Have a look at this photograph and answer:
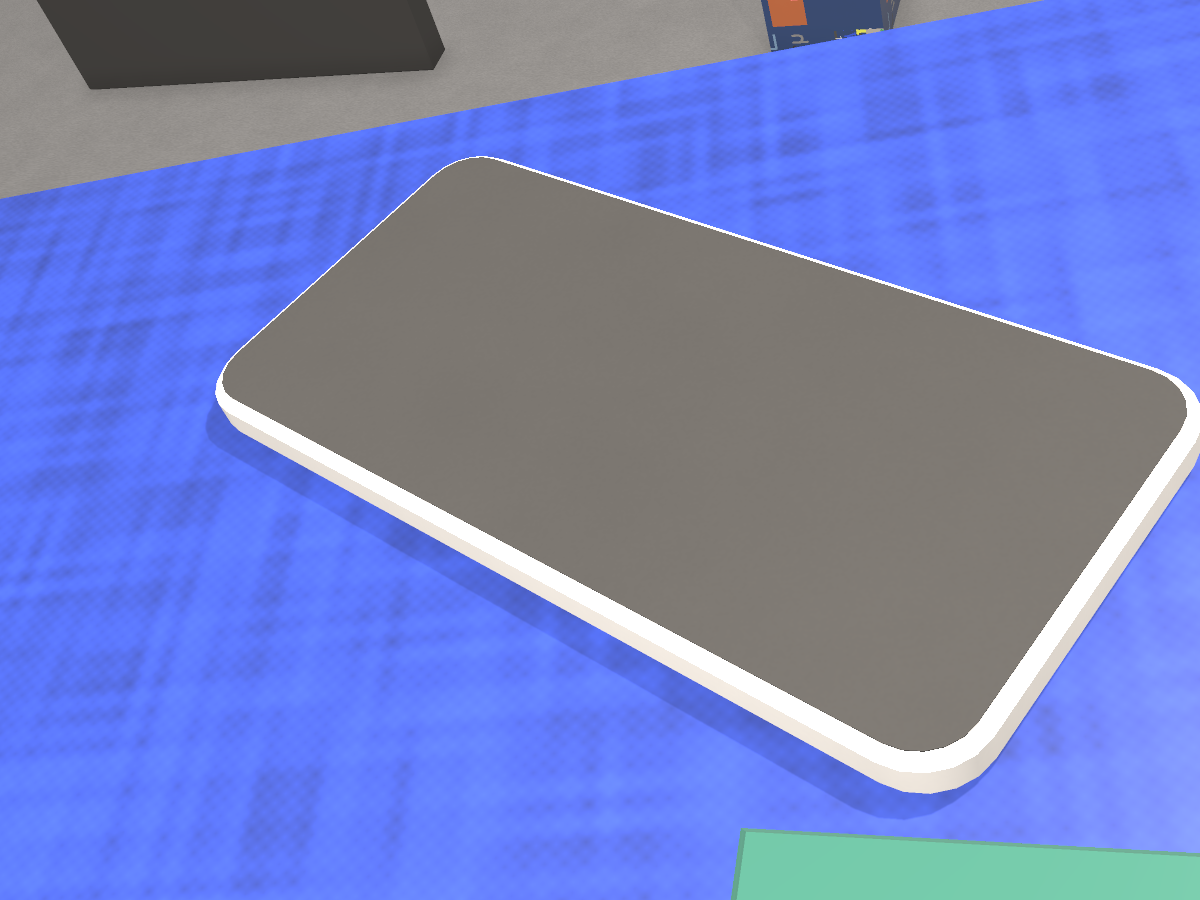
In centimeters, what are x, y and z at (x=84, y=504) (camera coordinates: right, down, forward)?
(-9.0, 1.0, 26.0)

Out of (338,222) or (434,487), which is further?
(338,222)

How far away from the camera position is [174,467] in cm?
26.1

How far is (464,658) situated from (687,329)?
64 mm

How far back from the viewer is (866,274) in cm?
24.8

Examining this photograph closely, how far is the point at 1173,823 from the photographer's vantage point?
0.173 meters

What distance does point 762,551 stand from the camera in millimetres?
204

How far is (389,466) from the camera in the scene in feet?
0.770

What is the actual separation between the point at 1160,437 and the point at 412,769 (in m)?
0.111

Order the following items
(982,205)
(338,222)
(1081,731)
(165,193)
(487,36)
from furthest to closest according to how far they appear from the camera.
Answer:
(487,36) → (165,193) → (338,222) → (982,205) → (1081,731)

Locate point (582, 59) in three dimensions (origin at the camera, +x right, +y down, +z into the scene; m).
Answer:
(-0.023, -0.512, 1.945)

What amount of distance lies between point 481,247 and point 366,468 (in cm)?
5.2

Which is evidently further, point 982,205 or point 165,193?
point 165,193

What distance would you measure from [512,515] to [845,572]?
51 millimetres

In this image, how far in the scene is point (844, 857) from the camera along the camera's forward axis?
0.158 metres

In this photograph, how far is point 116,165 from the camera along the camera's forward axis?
2071mm

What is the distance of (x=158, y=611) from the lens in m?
0.238
